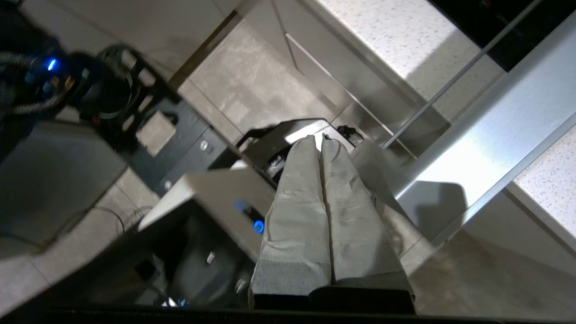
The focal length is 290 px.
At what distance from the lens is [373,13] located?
0.394 meters

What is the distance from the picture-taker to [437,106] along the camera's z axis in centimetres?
38.4

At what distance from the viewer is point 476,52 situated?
14.44 inches

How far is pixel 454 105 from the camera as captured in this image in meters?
0.377

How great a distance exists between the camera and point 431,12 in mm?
380

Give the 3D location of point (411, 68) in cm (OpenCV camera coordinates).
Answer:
(16.4, -12.4, 38.5)

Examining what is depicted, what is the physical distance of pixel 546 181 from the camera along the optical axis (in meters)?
0.354

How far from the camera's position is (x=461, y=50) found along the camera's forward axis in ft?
1.224

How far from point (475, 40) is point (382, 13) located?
0.409 ft

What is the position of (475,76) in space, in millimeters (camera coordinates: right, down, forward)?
(240, -110, 369)

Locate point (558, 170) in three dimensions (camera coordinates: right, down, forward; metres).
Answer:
(0.332, 0.010, 0.352)

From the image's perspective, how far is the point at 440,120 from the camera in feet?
1.285

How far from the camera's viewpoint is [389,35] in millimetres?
390
